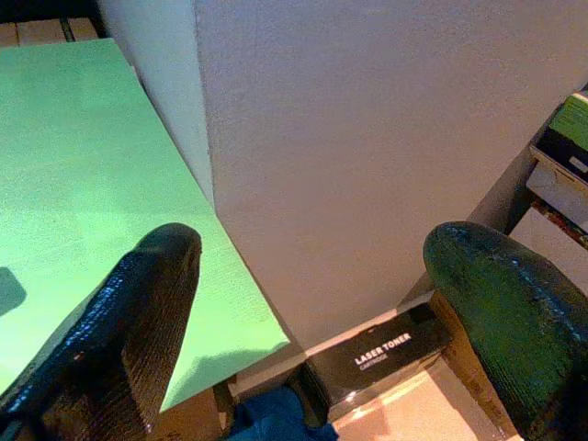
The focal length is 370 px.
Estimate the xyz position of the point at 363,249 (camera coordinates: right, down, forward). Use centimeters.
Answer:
(10.2, 4.5, 53.2)

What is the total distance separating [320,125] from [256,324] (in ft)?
0.57

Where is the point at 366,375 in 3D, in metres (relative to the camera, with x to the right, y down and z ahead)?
(0.141, 0.299, 0.705)

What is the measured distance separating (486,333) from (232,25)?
227 mm

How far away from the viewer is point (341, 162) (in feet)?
1.23

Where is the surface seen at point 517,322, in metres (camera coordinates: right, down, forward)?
(0.042, 0.020, 0.069)

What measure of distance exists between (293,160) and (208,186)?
0.265 feet

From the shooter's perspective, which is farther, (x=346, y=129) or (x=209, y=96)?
(x=346, y=129)

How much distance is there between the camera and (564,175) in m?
0.55

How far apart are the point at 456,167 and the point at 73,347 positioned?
20.29 inches

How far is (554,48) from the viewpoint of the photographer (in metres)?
0.41

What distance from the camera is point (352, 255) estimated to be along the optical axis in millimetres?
533

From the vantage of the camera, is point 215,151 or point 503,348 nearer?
point 503,348

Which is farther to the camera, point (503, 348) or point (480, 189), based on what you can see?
point (480, 189)

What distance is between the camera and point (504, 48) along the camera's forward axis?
370mm

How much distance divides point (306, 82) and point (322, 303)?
0.41 meters

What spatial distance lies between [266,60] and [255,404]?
654 millimetres

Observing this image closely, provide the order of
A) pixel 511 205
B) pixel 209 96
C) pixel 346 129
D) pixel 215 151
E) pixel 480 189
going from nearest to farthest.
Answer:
pixel 209 96 < pixel 215 151 < pixel 346 129 < pixel 480 189 < pixel 511 205

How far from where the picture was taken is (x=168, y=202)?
0.35 meters

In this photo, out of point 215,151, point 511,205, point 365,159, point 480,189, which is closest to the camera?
point 215,151

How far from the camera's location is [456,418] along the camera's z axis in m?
0.77

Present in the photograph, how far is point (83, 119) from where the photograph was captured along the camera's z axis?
0.43m

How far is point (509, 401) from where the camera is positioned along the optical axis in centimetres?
7.4
